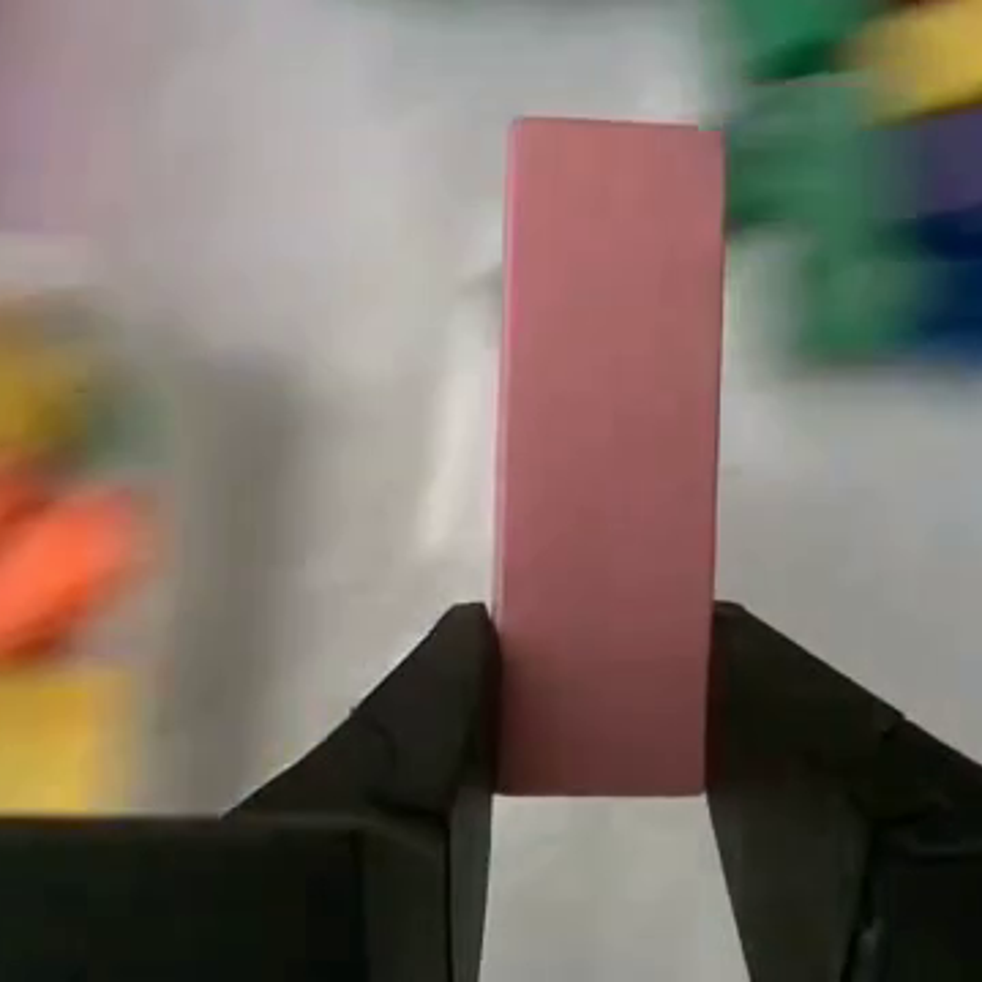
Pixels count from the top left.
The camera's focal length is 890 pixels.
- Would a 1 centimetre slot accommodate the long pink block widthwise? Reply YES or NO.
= NO
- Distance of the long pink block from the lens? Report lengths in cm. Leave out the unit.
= 8.7
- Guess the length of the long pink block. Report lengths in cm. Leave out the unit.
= 6.7
